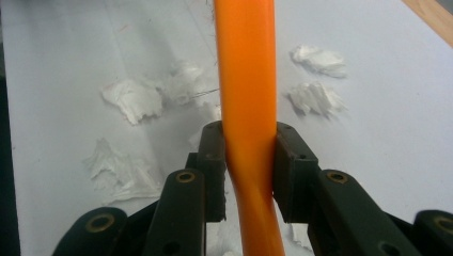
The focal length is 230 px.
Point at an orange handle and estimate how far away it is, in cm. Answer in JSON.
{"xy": [244, 16], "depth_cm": 7.9}
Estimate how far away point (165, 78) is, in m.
0.237
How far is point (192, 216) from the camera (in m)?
0.056
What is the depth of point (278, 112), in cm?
23.1
